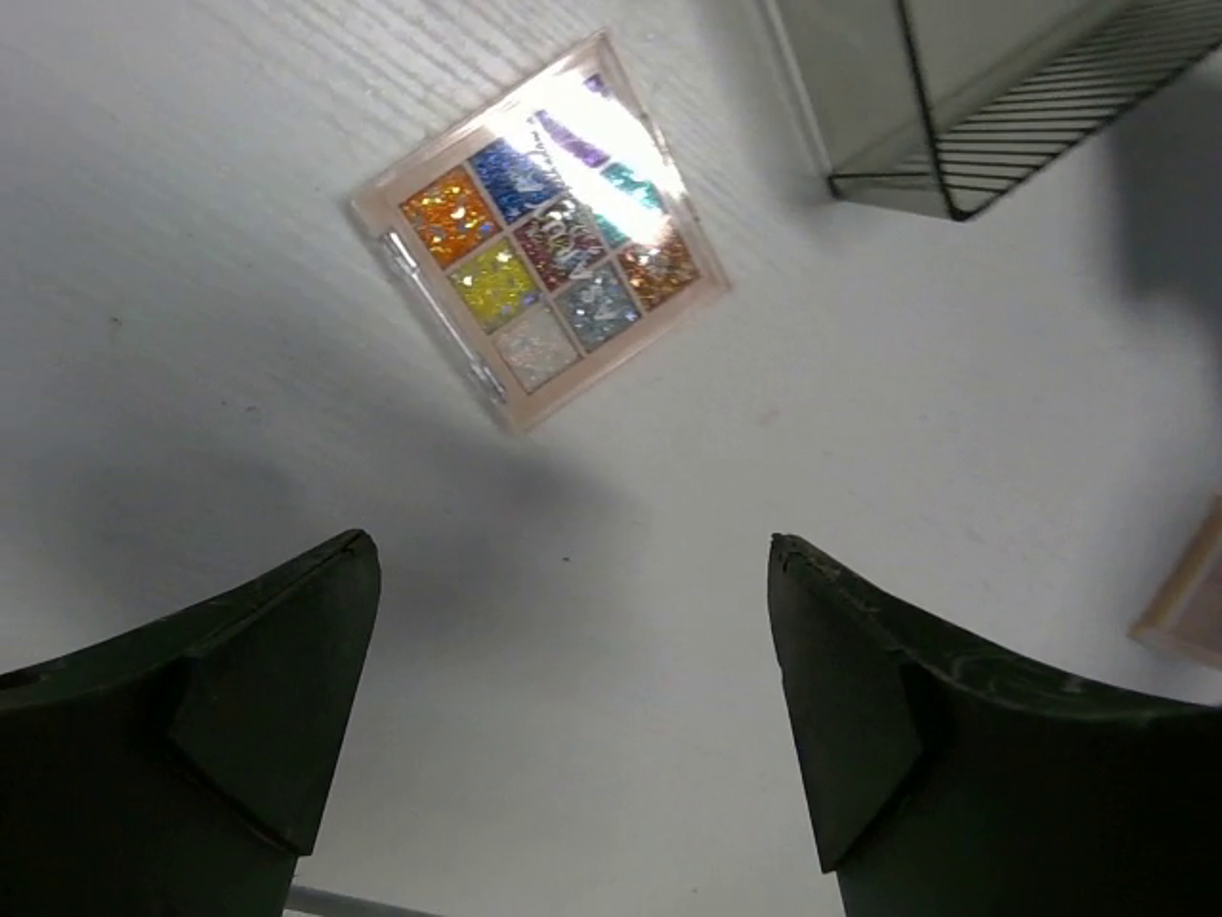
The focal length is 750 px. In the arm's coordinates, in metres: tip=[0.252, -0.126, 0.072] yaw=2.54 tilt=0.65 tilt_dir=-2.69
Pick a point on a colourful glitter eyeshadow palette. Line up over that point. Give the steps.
Colourful glitter eyeshadow palette: at (541, 228)
Where the gripper would land: (499, 456)
Gap right in the image ≈ 0.013 m
Gap up in the image ≈ 0.060 m
Image right, in the arm's axes = (cos(yaw), sin(yaw)) = (cos(2.54), sin(2.54)) = (-0.824, 0.566)
Image up, in the arm's axes = (-sin(yaw), cos(yaw)) = (-0.566, -0.824)
Move = gap right × image right + gap up × image up = 0.013 × (-0.824, 0.566) + 0.060 × (-0.566, -0.824) = (-0.045, -0.042) m
Target = tip + move = (0.252, -0.126) + (-0.045, -0.042) = (0.207, -0.168) m
Distance to move = √((-0.045)² + (-0.042)²) = 0.062 m
Lined up to begin with (within 0.02 m)? 0.062 ≥ 0.02, so no
